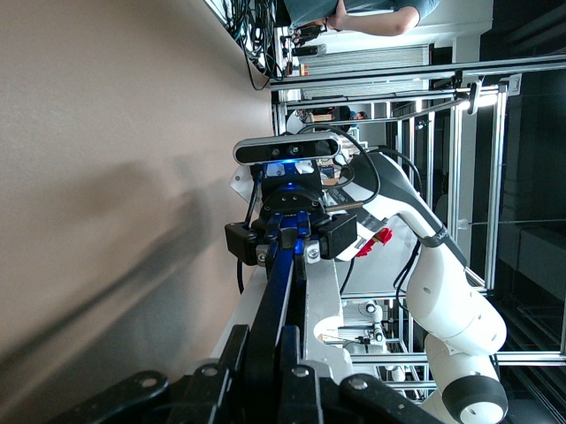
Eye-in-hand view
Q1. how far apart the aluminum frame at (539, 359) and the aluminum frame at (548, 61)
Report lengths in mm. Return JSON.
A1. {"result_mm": 1210}

